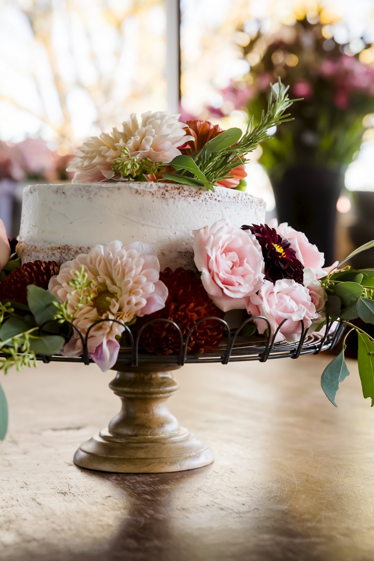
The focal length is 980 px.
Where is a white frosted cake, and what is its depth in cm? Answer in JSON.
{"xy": [126, 218], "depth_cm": 84.0}
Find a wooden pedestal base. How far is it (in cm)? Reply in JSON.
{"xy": [143, 429], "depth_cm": 91.8}
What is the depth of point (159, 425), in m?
0.925
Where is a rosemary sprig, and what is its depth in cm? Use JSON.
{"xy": [248, 140], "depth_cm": 85.7}
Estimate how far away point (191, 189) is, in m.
0.846
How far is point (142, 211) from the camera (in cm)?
83.9
